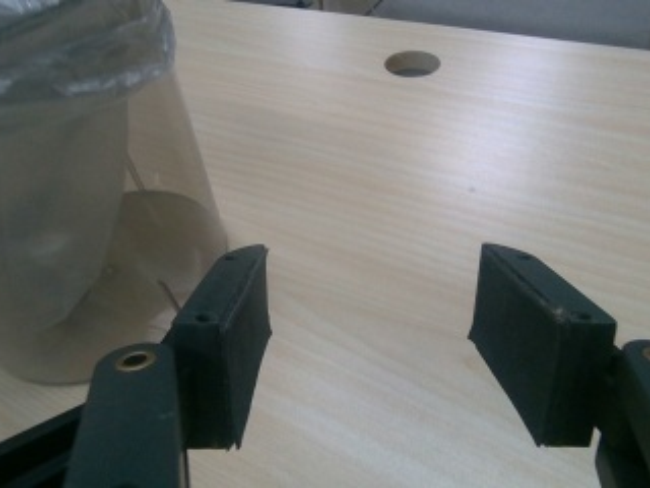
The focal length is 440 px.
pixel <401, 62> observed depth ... 408 mm
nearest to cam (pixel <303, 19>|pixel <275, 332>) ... pixel <275, 332>
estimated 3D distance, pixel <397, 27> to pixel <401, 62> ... 67 mm
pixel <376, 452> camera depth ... 187 mm
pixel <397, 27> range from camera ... 448 mm
